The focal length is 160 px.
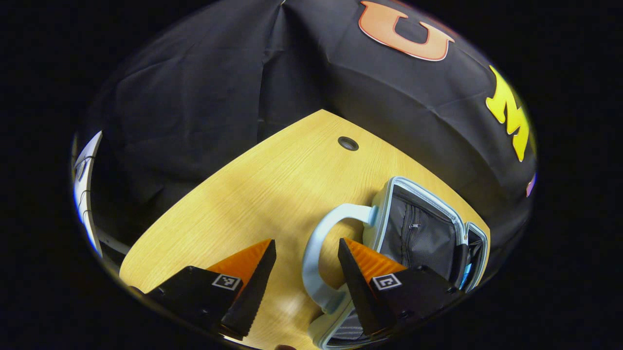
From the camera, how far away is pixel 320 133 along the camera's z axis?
32.9 cm

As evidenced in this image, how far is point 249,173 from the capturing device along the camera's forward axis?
0.202 meters

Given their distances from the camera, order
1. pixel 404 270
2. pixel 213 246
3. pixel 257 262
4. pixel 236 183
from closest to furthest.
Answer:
pixel 404 270 → pixel 257 262 → pixel 213 246 → pixel 236 183

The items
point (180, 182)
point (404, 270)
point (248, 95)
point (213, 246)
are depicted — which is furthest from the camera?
point (180, 182)

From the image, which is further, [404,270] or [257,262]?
[257,262]

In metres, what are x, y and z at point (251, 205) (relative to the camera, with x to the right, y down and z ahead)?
(-0.071, 0.040, 0.173)

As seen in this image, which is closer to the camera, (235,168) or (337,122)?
(235,168)

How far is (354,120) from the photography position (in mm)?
422

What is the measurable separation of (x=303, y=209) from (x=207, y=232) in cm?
12.4

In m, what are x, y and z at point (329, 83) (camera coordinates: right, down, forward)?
(0.055, -0.303, 0.362)

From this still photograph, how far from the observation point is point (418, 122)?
32.3 centimetres

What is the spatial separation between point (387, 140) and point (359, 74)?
9.20 inches

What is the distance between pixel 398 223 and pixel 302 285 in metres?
0.156

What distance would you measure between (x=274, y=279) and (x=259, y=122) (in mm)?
509

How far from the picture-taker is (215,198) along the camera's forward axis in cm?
16.1

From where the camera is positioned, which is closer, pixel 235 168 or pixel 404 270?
pixel 404 270

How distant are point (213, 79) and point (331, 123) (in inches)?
13.33

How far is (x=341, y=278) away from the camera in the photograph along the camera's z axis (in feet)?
0.464

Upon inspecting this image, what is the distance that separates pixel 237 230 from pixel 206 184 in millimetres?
79

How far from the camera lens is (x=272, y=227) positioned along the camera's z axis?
16.5 cm

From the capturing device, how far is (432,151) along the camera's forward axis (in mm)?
351

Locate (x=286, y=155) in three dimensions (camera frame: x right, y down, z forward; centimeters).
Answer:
(-3.9, -4.1, 25.1)

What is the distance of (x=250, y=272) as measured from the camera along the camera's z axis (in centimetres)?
7.9
